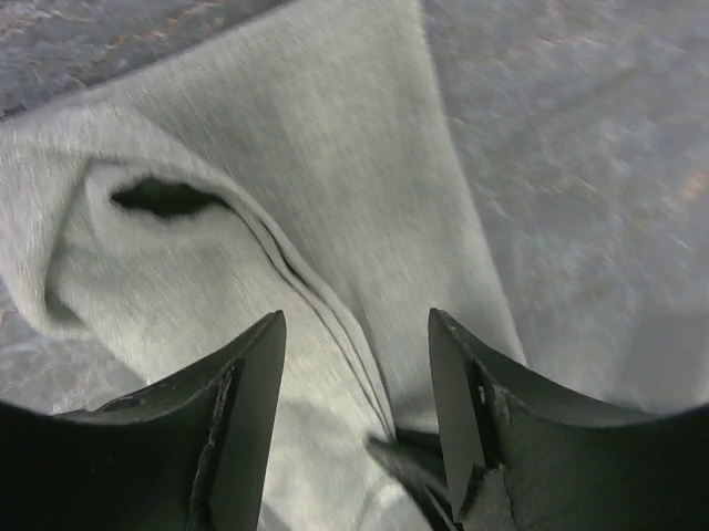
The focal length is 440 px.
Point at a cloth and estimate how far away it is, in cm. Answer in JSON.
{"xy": [304, 118], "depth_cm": 17.1}
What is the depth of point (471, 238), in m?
0.220
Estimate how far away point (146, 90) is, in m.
0.148
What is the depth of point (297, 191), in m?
0.181
